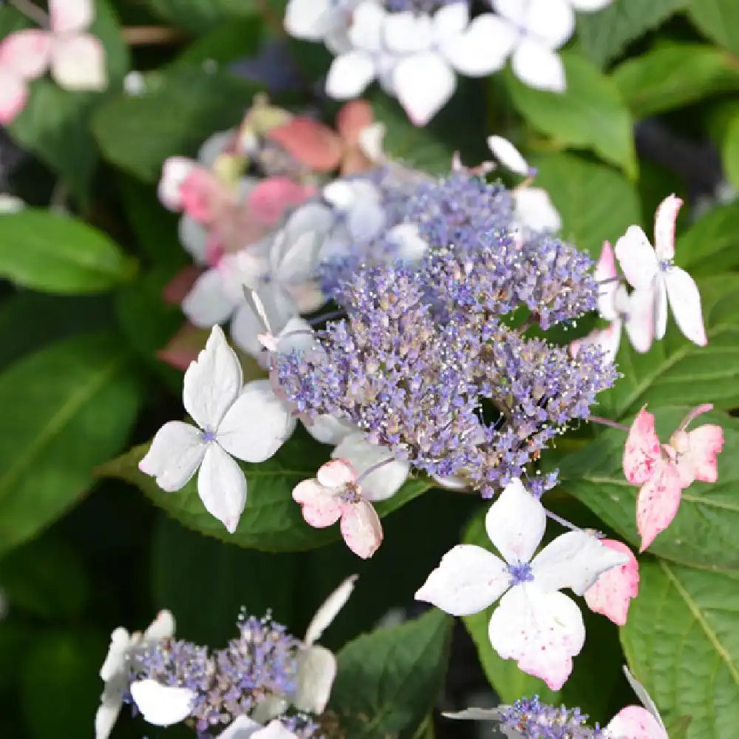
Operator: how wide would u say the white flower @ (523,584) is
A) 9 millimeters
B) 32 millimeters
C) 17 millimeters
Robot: B)
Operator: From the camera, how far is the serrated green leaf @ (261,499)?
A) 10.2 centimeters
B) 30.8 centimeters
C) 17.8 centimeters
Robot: B)
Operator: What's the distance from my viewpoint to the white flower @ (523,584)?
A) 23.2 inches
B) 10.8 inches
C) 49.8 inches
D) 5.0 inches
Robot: B)
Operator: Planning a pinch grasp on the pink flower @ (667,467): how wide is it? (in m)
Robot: 0.018 meters
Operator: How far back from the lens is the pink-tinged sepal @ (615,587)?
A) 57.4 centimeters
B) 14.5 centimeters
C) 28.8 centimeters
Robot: C)
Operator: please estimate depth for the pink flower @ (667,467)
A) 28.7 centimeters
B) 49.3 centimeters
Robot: A)
